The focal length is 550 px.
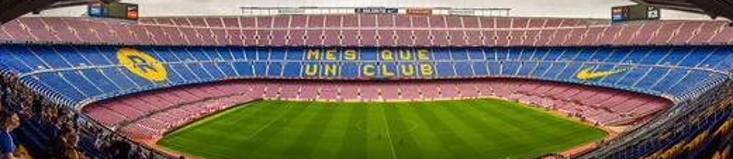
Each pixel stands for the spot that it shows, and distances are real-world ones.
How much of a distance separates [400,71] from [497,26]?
18.6 m

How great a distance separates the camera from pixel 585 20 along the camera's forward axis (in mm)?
74956

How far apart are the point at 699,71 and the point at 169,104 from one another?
4722 cm

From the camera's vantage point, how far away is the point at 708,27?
58.5 meters

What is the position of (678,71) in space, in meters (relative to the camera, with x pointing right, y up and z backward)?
(29.43, 0.80, -51.32)

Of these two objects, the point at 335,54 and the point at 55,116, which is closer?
the point at 55,116

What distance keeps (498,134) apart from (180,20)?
173ft

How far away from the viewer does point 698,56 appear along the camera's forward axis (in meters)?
52.6

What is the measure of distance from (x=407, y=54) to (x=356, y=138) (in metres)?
40.1

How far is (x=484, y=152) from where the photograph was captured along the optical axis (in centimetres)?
2970

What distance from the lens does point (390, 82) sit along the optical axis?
219 feet

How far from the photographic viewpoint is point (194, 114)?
43.5 meters

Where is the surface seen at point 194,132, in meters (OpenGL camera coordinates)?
(-11.36, -3.54, -36.19)

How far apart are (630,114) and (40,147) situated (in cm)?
4357

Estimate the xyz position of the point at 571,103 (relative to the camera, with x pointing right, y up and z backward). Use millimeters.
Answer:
(19354, -2253, -51378)

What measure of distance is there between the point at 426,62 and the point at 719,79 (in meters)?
36.0

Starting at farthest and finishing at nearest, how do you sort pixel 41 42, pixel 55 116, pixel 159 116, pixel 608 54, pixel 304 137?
pixel 608 54 > pixel 41 42 > pixel 159 116 > pixel 304 137 > pixel 55 116

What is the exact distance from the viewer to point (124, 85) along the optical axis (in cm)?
4793

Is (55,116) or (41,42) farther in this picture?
(41,42)

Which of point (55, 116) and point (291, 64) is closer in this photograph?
point (55, 116)

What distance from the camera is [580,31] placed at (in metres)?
71.9

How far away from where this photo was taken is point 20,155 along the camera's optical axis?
7.15m

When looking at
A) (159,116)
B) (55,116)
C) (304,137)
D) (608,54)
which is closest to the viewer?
(55,116)
